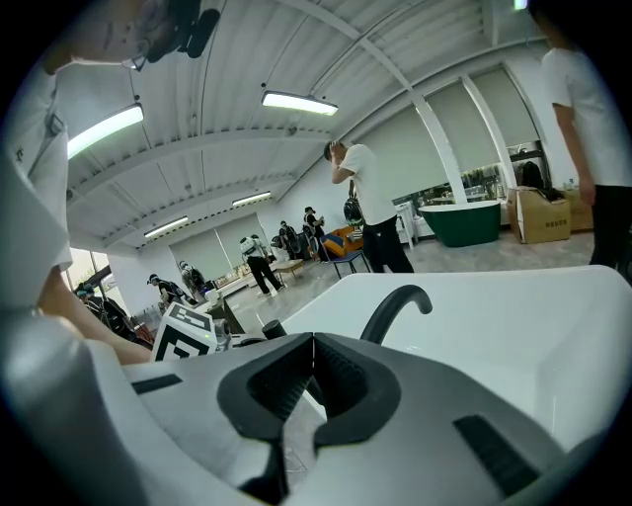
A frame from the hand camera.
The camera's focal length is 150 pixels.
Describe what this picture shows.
A wide-angle view from a gripper with dark jaws shows a large room with white basins or tubs, a green tub, cardboard boxes and several people, many of them in white shirts and dark trousers.
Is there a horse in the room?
No, there is no horse in view.
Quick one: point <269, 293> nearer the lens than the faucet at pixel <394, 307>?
Nope
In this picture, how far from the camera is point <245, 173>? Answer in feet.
Around 9.1 feet
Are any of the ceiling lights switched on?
Yes, several of the ceiling lights are glowing.
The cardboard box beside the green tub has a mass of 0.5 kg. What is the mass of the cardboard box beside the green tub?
The cardboard box has a mass of 0.5 kg.
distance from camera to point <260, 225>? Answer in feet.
Around 14.0 feet
